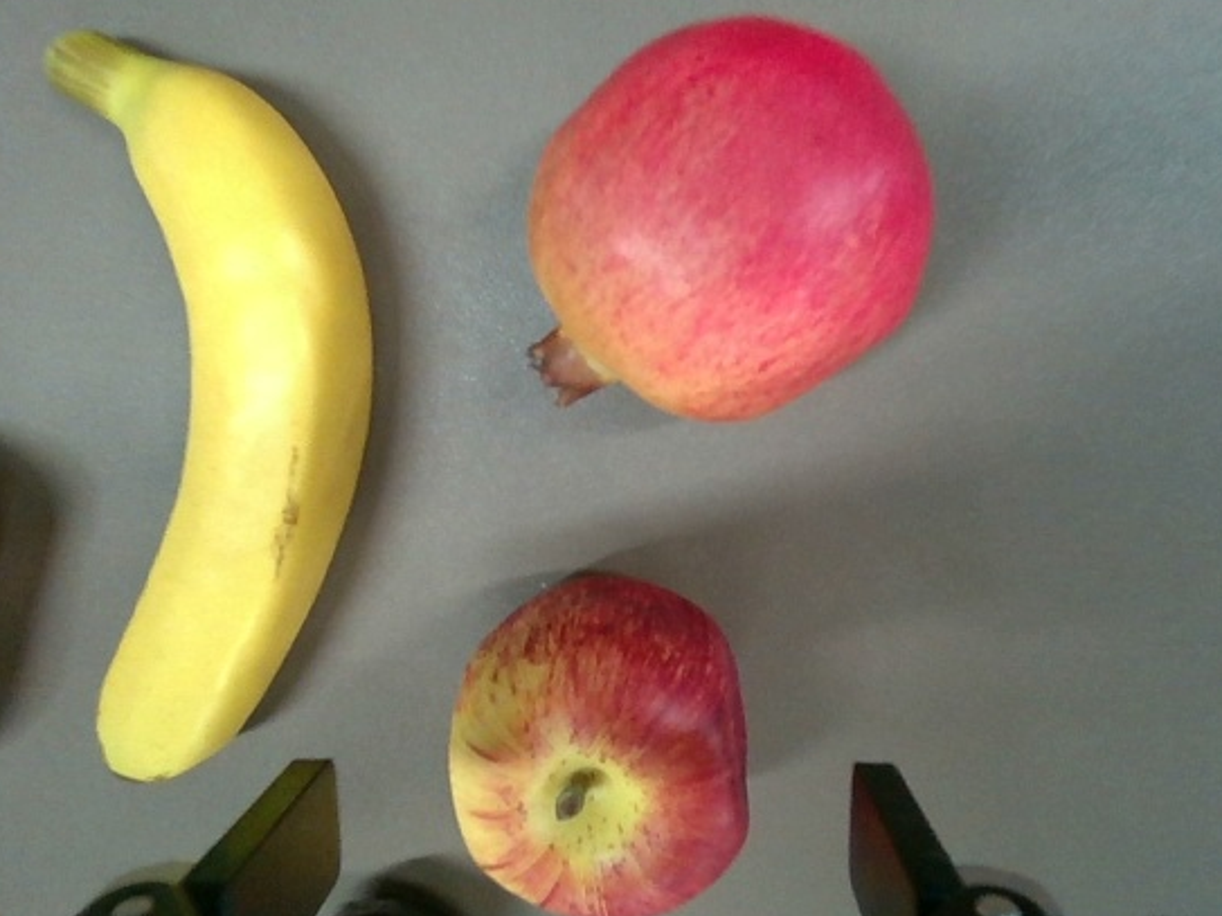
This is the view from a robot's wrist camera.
Q1. Where would the apple be in the camera's coordinate system (x forward, y left, z up)? Give x, y, z in centimetres.
A1. [17.5, 1.0, -5.5]

Q2. Roughly where is the banana relative to the camera, in centimetres? Use x forward, y left, z up for the axes and give x, y, z.
A2. [19.5, 9.2, 1.7]

